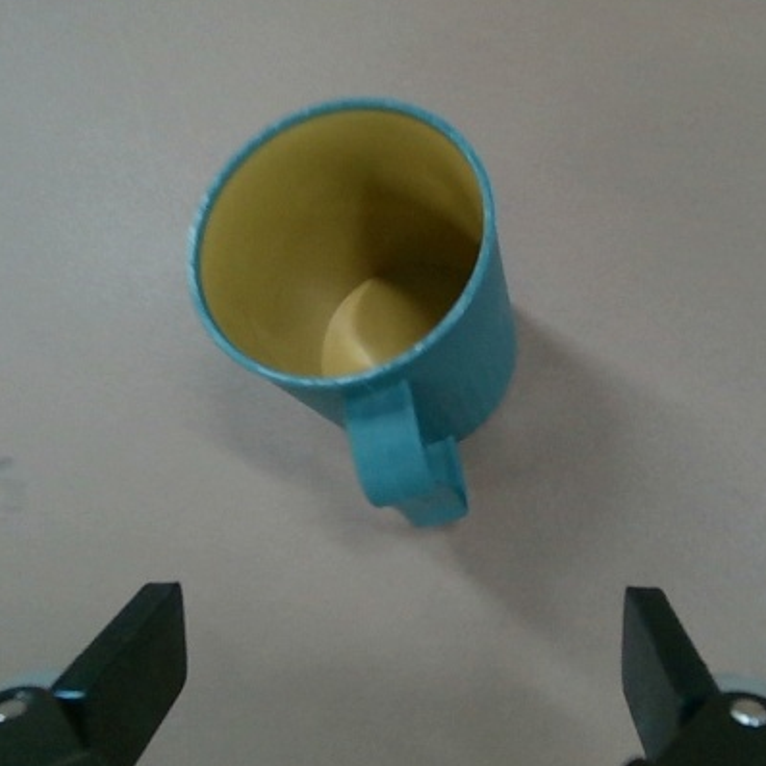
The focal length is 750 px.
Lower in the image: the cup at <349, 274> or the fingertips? The fingertips
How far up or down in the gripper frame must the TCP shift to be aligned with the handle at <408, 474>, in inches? 1.2in up
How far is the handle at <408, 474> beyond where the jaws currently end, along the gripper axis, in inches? 0.8in
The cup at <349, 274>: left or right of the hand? Left
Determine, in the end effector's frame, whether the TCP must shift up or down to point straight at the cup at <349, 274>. Up
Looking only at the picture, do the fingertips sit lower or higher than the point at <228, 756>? Higher
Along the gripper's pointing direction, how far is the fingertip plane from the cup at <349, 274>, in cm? 12.3cm
